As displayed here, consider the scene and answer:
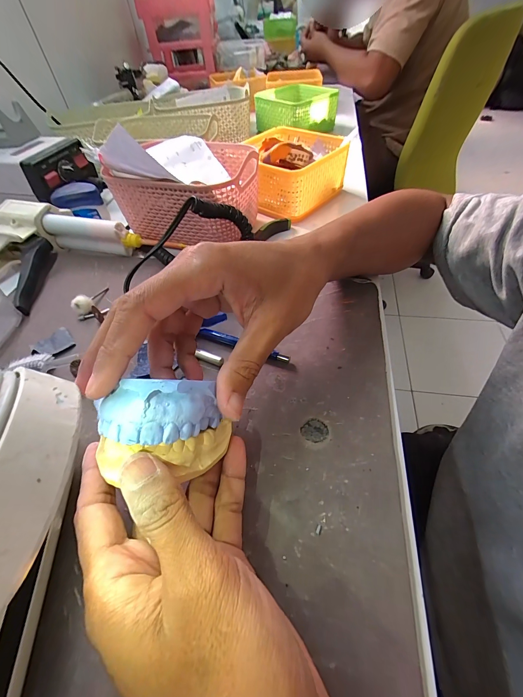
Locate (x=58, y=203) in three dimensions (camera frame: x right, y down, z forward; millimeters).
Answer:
(-255, -182, 368)

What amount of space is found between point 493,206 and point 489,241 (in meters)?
0.04

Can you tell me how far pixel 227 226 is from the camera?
32.3 cm

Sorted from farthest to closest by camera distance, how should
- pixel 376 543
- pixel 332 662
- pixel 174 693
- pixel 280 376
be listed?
1. pixel 280 376
2. pixel 376 543
3. pixel 332 662
4. pixel 174 693

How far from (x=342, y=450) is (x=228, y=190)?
0.26 m

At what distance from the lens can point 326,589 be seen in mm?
151

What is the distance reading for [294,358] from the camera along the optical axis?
0.806 ft

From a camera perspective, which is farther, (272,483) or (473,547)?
(473,547)

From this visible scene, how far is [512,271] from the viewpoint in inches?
9.83

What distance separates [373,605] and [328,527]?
0.04 meters

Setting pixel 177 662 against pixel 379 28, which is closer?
pixel 177 662

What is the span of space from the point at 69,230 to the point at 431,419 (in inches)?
46.47

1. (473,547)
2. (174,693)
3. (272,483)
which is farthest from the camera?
(473,547)

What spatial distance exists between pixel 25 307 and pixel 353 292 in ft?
1.10

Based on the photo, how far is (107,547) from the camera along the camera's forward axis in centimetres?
12.4

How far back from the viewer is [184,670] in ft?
0.28

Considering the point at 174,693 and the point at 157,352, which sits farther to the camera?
the point at 157,352

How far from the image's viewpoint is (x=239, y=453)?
0.17 meters

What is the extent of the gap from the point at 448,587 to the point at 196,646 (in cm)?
35.3

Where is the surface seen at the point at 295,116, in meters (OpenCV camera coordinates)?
(0.065, -0.446, 0.563)

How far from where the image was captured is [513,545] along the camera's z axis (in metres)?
0.26

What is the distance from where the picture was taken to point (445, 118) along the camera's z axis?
0.88 m

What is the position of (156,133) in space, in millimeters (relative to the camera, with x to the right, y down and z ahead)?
(-174, -356, 485)
